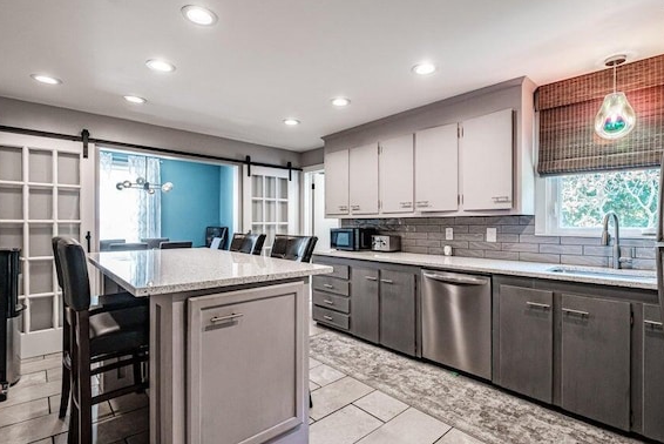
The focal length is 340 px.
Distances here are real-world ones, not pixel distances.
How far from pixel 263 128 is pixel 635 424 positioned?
161 inches

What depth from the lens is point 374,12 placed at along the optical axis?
6.18 ft

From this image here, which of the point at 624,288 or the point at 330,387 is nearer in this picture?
the point at 624,288

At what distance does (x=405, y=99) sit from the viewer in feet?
10.4

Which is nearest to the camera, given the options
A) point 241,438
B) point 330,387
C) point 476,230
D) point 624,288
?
point 241,438

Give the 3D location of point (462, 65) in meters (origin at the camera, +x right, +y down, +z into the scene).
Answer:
(0.95, -1.13, 2.48)

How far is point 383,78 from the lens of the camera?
2720mm

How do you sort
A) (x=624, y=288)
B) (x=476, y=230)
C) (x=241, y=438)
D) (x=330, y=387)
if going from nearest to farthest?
(x=241, y=438) < (x=624, y=288) < (x=330, y=387) < (x=476, y=230)

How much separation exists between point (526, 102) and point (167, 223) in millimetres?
6063

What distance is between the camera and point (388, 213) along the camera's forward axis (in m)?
3.68

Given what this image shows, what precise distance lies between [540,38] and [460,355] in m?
2.26

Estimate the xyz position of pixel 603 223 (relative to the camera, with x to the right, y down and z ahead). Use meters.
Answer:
(1.96, 0.01, 2.42)

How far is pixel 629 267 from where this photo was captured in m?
2.35

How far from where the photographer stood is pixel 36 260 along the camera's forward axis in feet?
11.0

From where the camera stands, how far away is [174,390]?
54.6 inches

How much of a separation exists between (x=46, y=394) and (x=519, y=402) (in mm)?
3291

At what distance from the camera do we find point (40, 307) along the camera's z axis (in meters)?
3.36

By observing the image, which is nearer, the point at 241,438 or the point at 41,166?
the point at 241,438

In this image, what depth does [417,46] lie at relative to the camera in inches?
87.8

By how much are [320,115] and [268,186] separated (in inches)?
68.2

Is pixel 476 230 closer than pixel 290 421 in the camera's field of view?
No

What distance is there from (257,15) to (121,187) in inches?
172

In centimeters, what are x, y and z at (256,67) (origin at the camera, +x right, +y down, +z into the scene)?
(-55, -114, 256)
